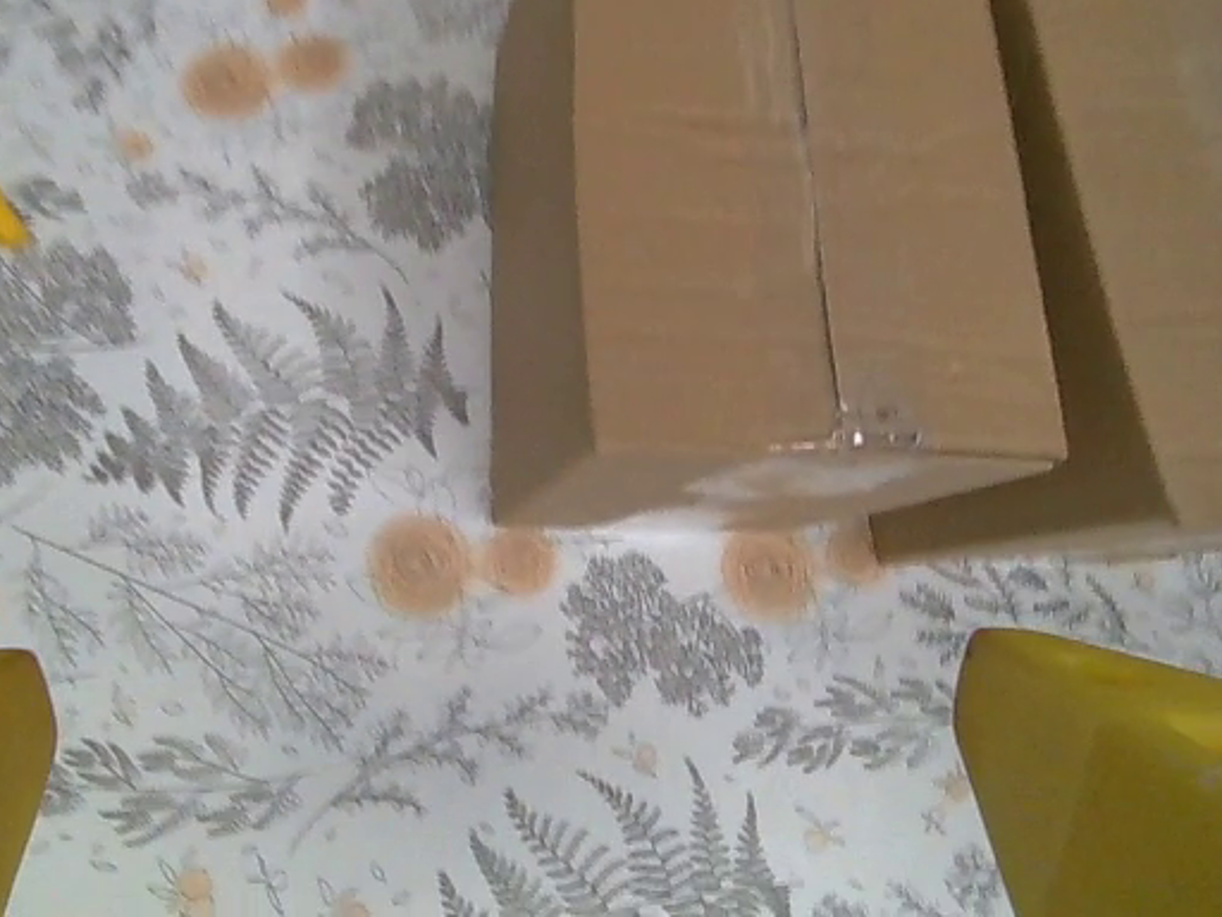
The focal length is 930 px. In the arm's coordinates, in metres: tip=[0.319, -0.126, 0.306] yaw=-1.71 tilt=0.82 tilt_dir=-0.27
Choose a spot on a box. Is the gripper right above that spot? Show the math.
Box: at (769, 309)
Spot straight below the gripper: (394, 693)
Error right in the image ≈ 0.091 m
Error up in the image ≈ 0.095 m
Image right, in the arm's axes = (cos(yaw), sin(yaw)) = (cos(-1.71), sin(-1.71)) = (-0.139, -0.990)
Image up, in the arm's axes = (-sin(yaw), cos(yaw)) = (0.990, -0.139)
Move = error right × image right + error up × image up = 0.091 × (-0.139, -0.990) + 0.095 × (0.990, -0.139) = (0.081, -0.103) m
Target = tip + move = (0.319, -0.126) + (0.081, -0.103) = (0.400, -0.229) m
Length of the move = √(0.081² + (-0.103)²) = 0.131 m
Lined up (within 0.02 m)? 0.131 ≥ 0.02, so no
